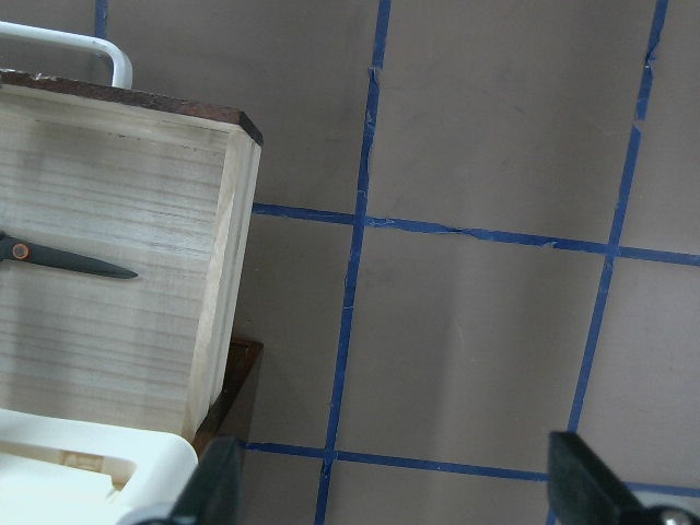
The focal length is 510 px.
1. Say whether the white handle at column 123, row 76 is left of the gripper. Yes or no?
Yes
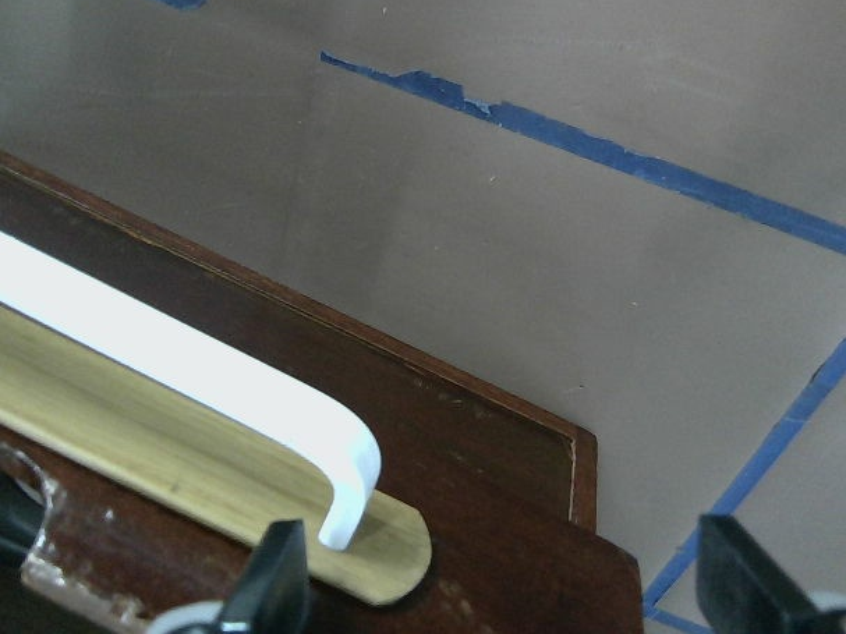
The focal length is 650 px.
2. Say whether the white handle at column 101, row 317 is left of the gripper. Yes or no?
Yes
